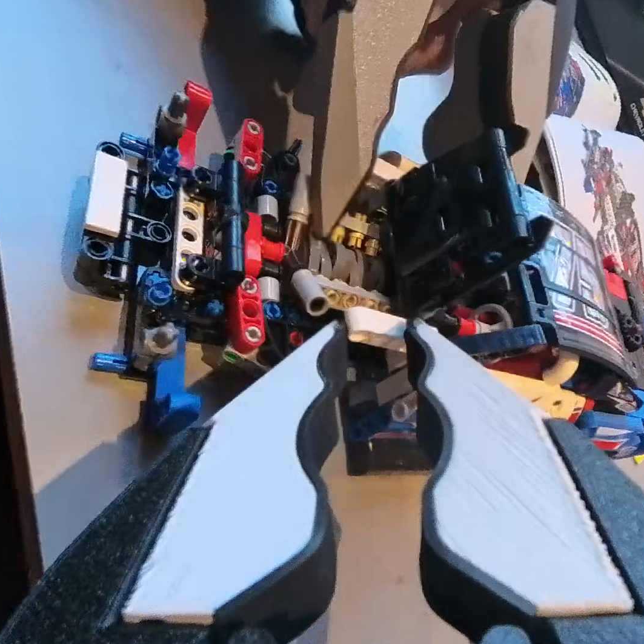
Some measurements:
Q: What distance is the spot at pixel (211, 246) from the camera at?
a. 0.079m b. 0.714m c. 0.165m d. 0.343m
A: c. 0.165m
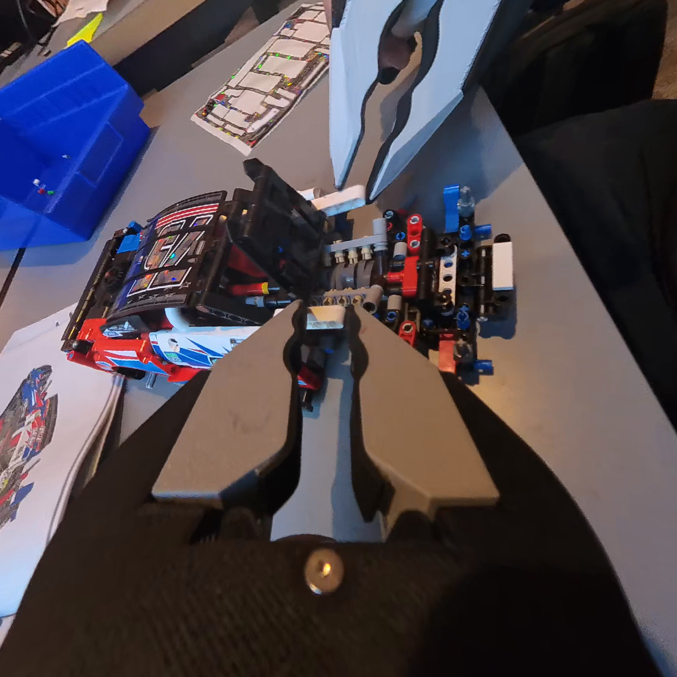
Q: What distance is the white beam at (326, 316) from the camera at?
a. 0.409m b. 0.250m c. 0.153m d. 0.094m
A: c. 0.153m
